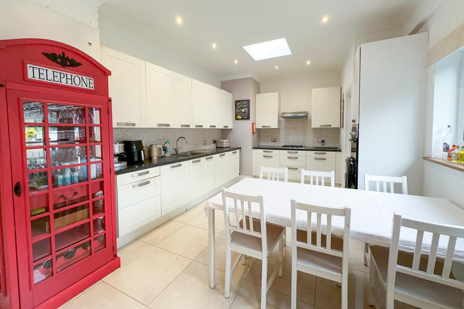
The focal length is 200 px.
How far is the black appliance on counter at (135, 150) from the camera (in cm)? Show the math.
Edge pixels: (133, 140), (133, 164)
Physical size ~ 32.2 cm
Size in the image = 164 - 140 = 24 px
Depth = focal length * physical size / size in the image = 200 * 32.2 / 24 = 268.3 cm
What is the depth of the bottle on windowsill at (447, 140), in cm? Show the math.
Edge pixels: (448, 124), (448, 160)
Physical size ~ 34.4 cm
Size in the image = 160 - 124 = 36 px
Depth = focal length * physical size / size in the image = 200 * 34.4 / 36 = 191.1 cm
